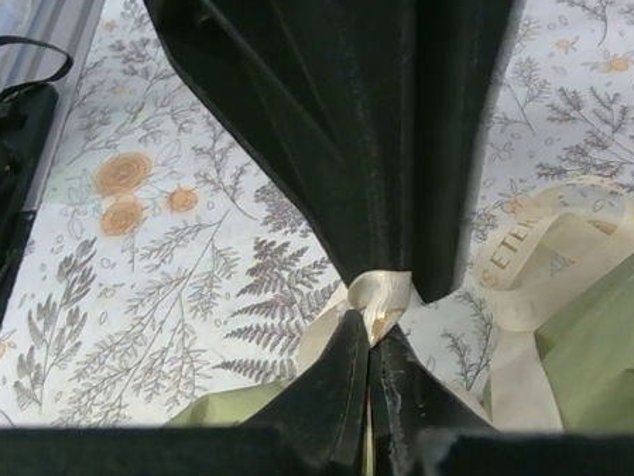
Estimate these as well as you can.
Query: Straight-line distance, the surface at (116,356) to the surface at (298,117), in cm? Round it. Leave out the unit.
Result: 25
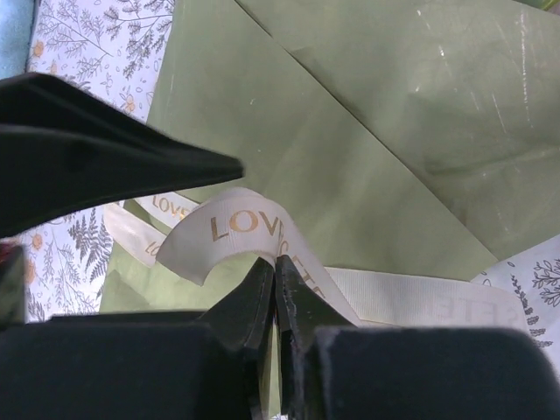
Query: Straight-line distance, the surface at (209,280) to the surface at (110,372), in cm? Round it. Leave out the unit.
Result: 21
